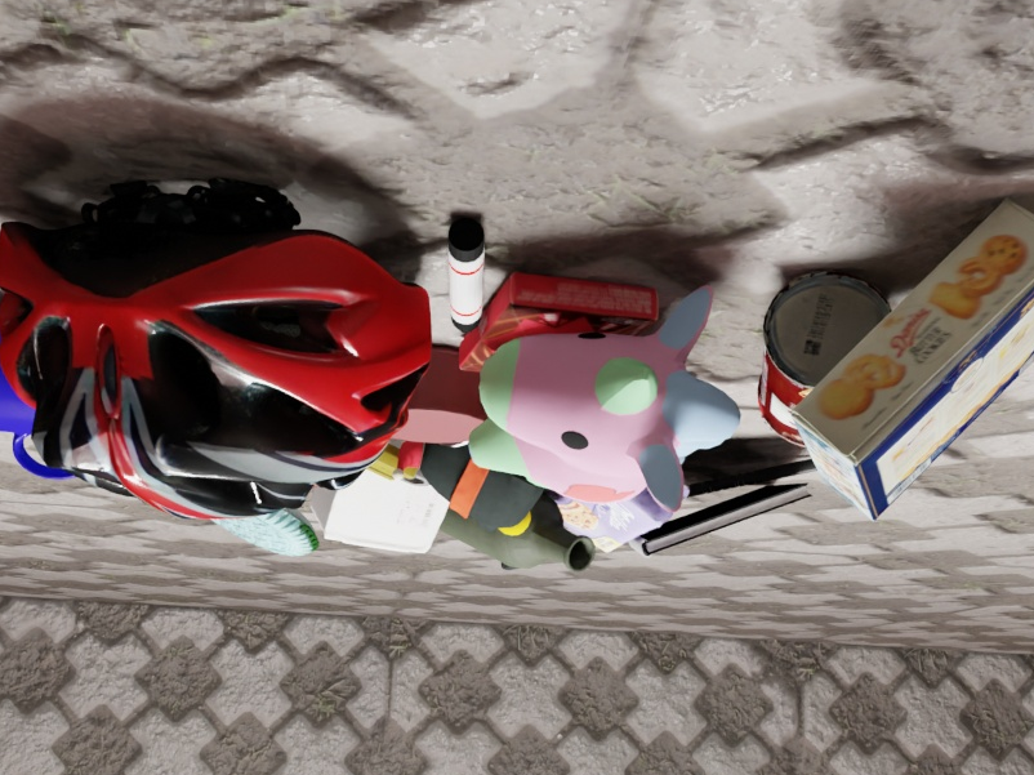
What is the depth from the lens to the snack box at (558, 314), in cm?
73.1
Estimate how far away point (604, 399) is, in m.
0.64
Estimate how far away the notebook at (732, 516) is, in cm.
108.5
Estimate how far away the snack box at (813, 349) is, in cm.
69.0
